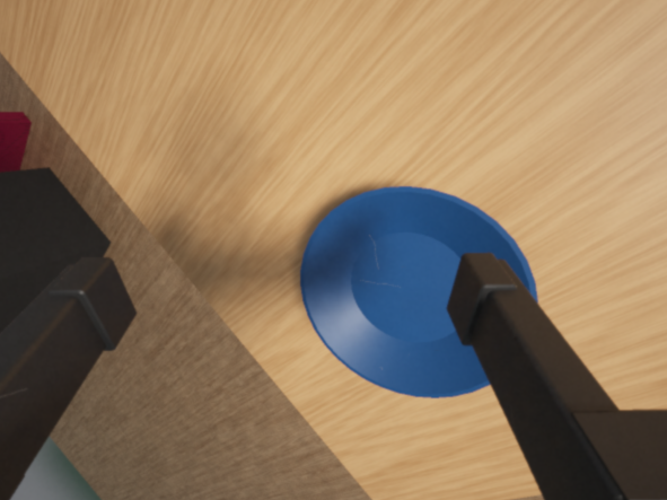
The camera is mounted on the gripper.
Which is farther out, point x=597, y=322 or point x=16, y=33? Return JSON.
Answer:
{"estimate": "point x=16, y=33"}
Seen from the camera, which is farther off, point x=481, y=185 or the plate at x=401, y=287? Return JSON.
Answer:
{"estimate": "plate at x=401, y=287"}
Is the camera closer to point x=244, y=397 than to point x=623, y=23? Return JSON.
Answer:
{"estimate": false}
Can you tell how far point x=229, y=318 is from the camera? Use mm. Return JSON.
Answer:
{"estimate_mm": 303}
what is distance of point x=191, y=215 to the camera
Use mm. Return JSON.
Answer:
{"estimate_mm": 279}
